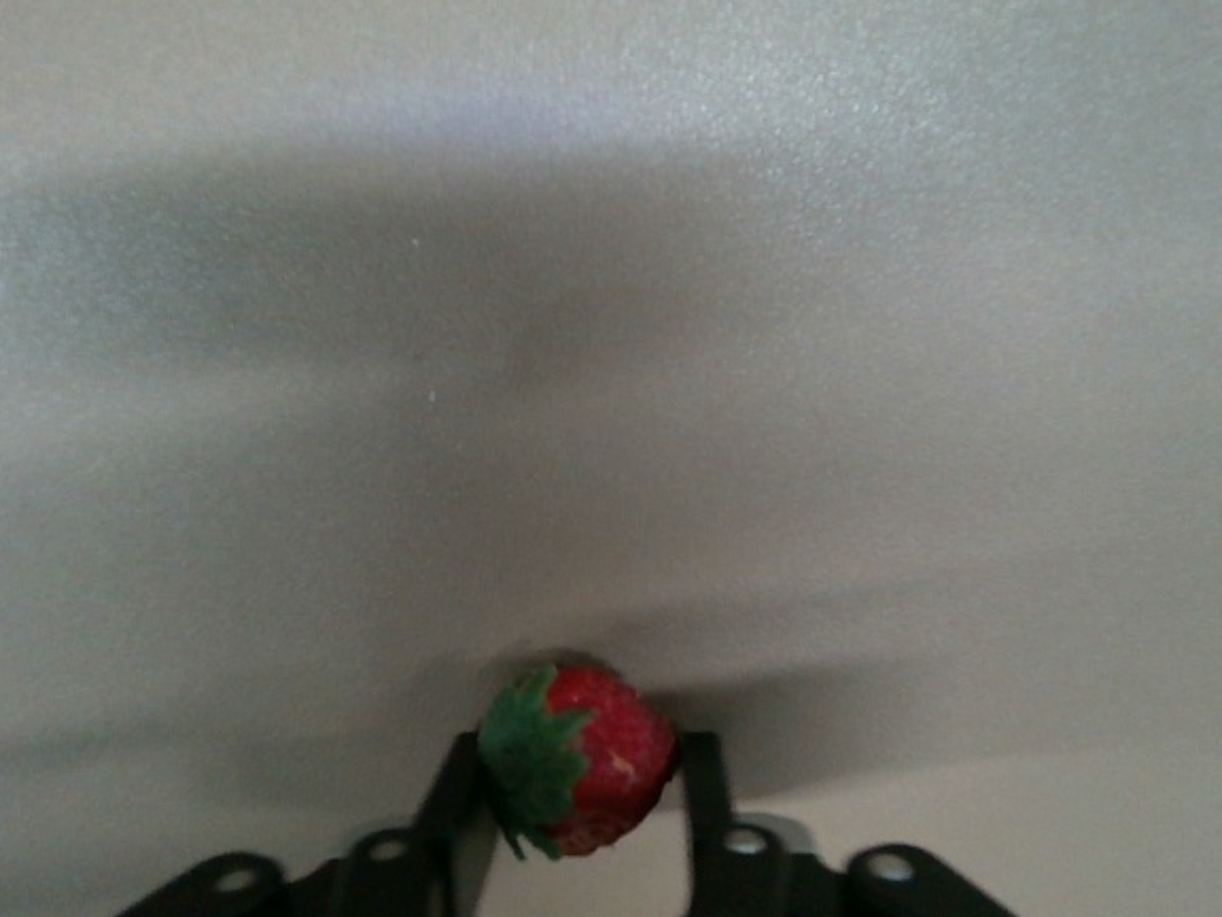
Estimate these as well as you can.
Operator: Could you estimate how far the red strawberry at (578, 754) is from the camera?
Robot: I'd estimate 13.8 cm.
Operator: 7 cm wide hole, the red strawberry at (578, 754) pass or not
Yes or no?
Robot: Yes.
